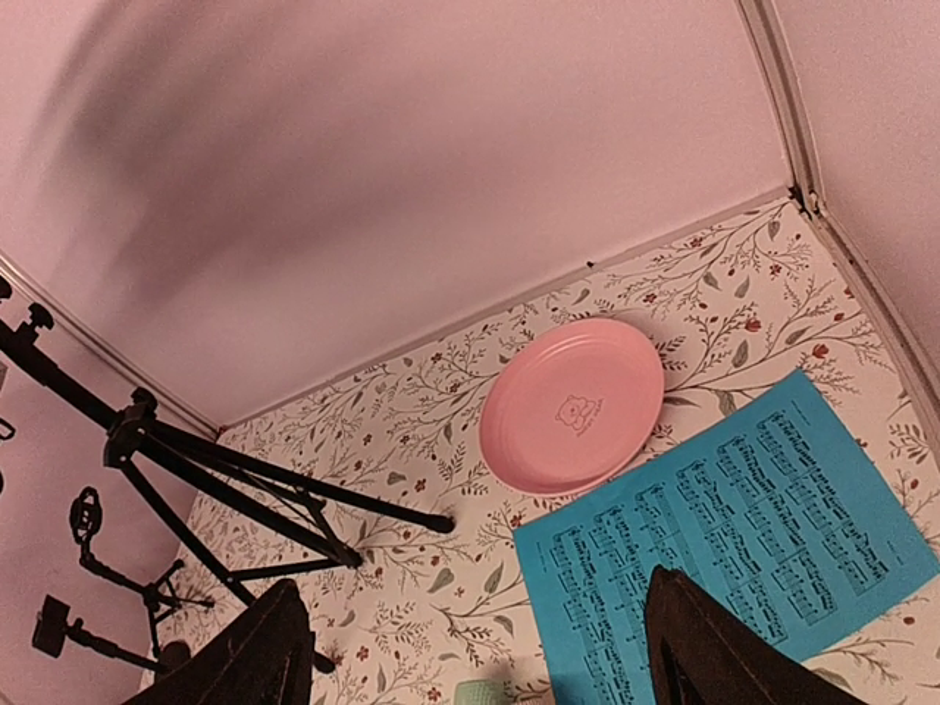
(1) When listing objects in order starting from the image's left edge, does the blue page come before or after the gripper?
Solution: after
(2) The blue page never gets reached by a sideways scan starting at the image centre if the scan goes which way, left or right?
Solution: left
